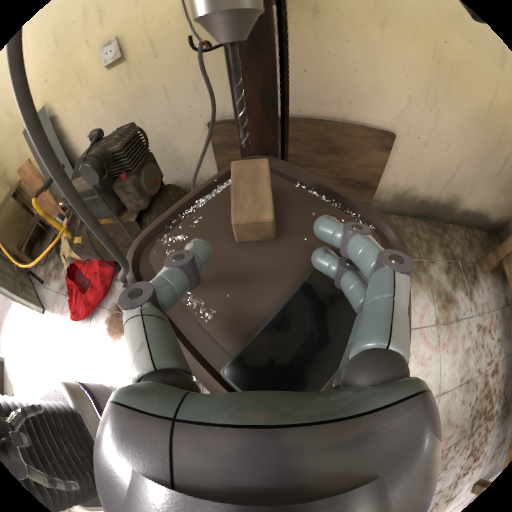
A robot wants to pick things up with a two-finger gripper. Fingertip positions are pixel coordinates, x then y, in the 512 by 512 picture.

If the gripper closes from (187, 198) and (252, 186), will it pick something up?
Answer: No

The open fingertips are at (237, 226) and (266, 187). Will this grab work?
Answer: No

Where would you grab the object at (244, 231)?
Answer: [[224, 208], [282, 202]]

